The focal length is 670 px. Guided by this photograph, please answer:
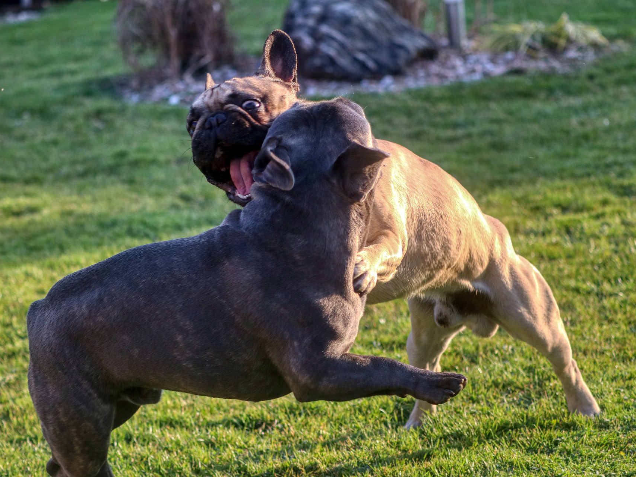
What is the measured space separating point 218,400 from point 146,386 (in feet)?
6.66

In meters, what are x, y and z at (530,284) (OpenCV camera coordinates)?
(1.34, 0.29, 4.18)

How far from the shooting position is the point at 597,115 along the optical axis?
10.3 m

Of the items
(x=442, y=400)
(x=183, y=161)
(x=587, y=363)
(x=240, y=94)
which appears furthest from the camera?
(x=183, y=161)

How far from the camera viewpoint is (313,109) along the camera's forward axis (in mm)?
3088

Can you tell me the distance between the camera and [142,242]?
7441 millimetres

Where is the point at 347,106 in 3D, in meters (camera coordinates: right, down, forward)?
(0.14, -0.63, 3.19)

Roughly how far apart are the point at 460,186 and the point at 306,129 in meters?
1.54

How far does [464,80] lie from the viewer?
12201 mm

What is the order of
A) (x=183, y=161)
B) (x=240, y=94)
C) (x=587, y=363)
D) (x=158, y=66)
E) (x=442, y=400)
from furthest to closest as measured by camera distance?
(x=158, y=66) → (x=183, y=161) → (x=587, y=363) → (x=240, y=94) → (x=442, y=400)

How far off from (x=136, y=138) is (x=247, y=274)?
898cm

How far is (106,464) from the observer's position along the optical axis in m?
3.43

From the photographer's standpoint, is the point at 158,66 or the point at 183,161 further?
the point at 158,66

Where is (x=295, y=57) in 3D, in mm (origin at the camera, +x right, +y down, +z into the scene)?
(-142, -1132, 4166)

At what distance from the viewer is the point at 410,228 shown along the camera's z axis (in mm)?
3636

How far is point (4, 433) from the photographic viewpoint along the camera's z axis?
15.4 feet

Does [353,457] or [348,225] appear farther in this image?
[353,457]

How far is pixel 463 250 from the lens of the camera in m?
3.88

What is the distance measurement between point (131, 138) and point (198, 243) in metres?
8.81

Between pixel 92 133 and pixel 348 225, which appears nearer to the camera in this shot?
pixel 348 225

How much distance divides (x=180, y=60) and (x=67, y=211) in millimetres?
5961

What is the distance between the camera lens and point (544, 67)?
40.3ft

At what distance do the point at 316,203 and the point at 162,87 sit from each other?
11.2m
